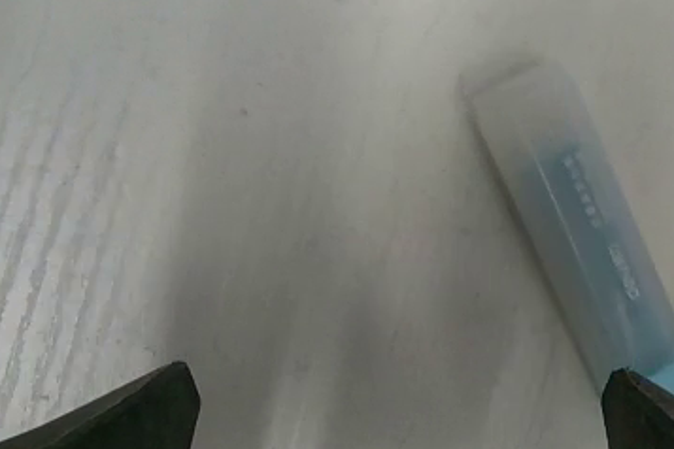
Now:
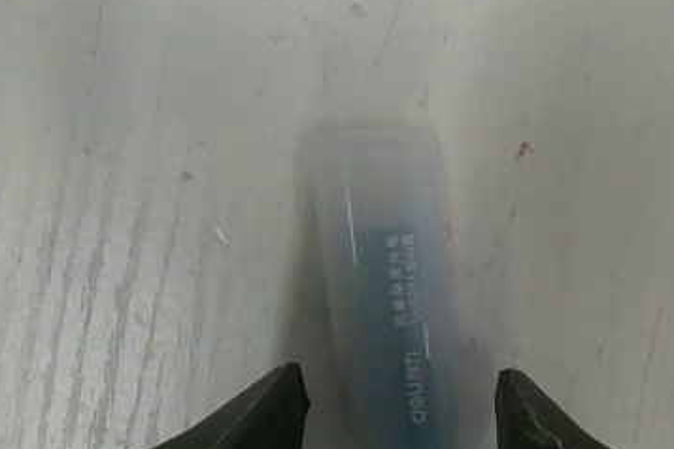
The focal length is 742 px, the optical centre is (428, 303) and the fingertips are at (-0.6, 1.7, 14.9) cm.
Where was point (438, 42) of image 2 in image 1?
[482, 27]
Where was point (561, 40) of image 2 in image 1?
[587, 41]
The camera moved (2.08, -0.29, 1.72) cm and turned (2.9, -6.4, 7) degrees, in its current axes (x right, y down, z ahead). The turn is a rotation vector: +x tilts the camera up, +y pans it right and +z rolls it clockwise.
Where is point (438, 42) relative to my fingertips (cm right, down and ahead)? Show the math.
Same point in image 1: (482, 27)
Lens distortion: small
Corrected for the turn = (482, 27) rotated by (-2.9, 6.4, -7) degrees = (533, 56)
Parallax in x = 533 - 438 = 95 px
Pixels from centre = 533 - 428 = 105 px
Depth = (focal length * move right - pixels from centre * move ahead) / parallax = (742 * 2.08 - 105 * 1.72) / 95 = (1543.36 - 180.6) / 95 = 1362.76 / 95 = 14.3 cm
Right of the camera = (x - centre x) * depth / focal length = (438 - 428) * 14.3 / 742 = 0.2 cm
Down from the camera = (y - centre y) * depth / focal length = (42 - 303) * 14.3 / 742 = -5.0 cm
Offset = (right, down, depth) - fingertips = (0.2, -5.0, 14.3) - (-0.6, 1.7, 14.9) = (0.8, -6.7, -0.6) cm
Between the fingers? no
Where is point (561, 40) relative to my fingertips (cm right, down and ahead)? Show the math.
Same point in image 1: (587, 41)
Lens distortion: small
Corrected for the turn = (587, 41) rotated by (-2.9, 6.4, -7) degrees = (641, 53)
Parallax in x = 641 - 561 = 80 px
Pixels from centre = 641 - 428 = 213 px
Depth = (focal length * move right - pixels from centre * move ahead) / parallax = (742 * 2.08 - 213 * 1.72) / 80 = (1543.36 - 366.36) / 80 = 1177 / 80 = 14.7 cm
Right of the camera = (x - centre x) * depth / focal length = (561 - 428) * 14.7 / 742 = 2.6 cm
Down from the camera = (y - centre y) * depth / focal length = (40 - 303) * 14.7 / 742 = -5.2 cm
Offset = (right, down, depth) - fingertips = (2.6, -5.2, 14.7) - (-0.6, 1.7, 14.9) = (3.2, -6.9, -0.2) cm
Between the fingers? no
